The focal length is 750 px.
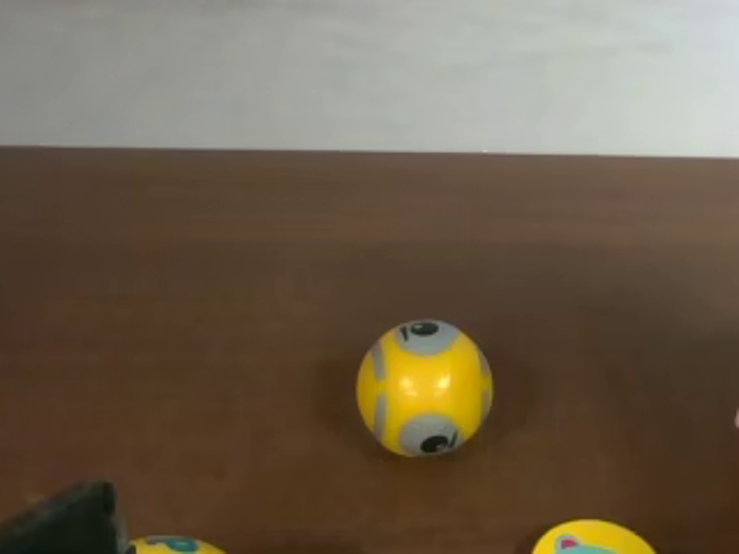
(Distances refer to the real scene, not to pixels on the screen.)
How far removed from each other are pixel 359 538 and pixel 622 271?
0.812 feet

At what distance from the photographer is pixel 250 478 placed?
33.2 cm

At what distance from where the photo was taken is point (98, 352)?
0.413 m

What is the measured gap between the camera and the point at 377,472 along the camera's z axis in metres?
0.330

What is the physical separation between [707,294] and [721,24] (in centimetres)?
24.3

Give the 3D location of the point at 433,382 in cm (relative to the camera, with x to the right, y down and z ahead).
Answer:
(2.7, 4.3, 30.7)

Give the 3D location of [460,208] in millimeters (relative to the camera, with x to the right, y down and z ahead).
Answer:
(66, -49, 533)

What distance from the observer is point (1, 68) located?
617mm

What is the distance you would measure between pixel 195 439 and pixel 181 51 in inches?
13.85

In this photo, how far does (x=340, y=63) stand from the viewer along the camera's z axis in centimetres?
58.9

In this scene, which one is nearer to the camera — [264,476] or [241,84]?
[264,476]

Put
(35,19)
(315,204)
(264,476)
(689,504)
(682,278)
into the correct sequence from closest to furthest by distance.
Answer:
(689,504) → (264,476) → (682,278) → (315,204) → (35,19)

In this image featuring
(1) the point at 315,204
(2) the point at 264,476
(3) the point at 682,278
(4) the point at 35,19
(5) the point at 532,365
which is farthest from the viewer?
(4) the point at 35,19

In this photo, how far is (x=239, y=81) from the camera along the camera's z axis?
606 millimetres

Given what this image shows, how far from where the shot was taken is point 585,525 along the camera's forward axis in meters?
0.286

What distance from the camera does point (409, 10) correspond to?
0.562 m

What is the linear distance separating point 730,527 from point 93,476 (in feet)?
0.875

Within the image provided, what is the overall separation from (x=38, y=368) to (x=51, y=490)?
0.089 meters

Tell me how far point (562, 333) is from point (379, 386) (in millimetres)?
137

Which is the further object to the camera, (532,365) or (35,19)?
(35,19)

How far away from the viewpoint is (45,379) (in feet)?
1.298

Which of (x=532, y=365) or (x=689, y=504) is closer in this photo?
(x=689, y=504)

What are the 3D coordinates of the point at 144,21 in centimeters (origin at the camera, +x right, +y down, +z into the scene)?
(-16.6, -19.2, 58.8)
